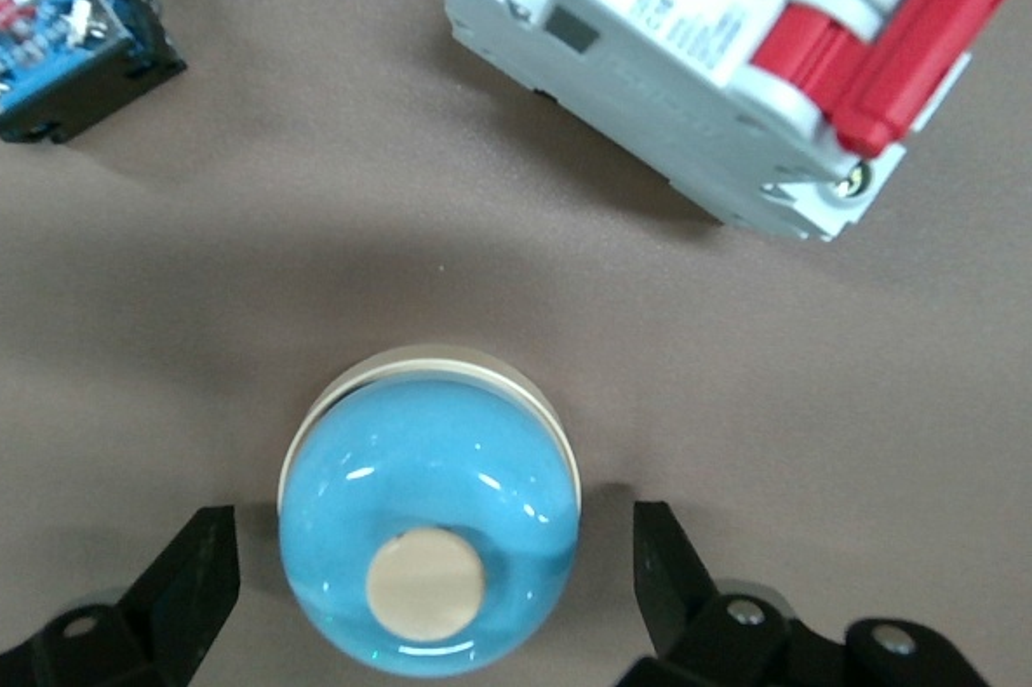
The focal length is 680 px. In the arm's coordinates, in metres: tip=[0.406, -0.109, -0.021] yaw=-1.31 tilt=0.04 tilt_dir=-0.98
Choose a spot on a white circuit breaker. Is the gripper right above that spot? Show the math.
White circuit breaker: pixel (756, 18)
Going straight down, the gripper lands at: (434, 517)
Offset right in the picture: about 0.041 m
Offset up in the picture: about 0.098 m
Picture right, in the arm's axes = (cos(yaw), sin(yaw)) = (cos(-1.31), sin(-1.31)) = (0.258, -0.966)
Picture up, in the arm's axes = (-sin(yaw), cos(yaw)) = (0.966, 0.258)
Move = offset right * picture right + offset up * picture up = 0.041 * (0.258, -0.966) + 0.098 * (0.966, 0.258) = (0.105, -0.014) m
Goal = tip + move = (0.406, -0.109) + (0.105, -0.014) = (0.511, -0.123) m
Distance to move = sqrt(0.105^2 + (-0.014)^2) = 0.106 m
Lined up (within 0.02 m)? 0.106 >= 0.02, so no
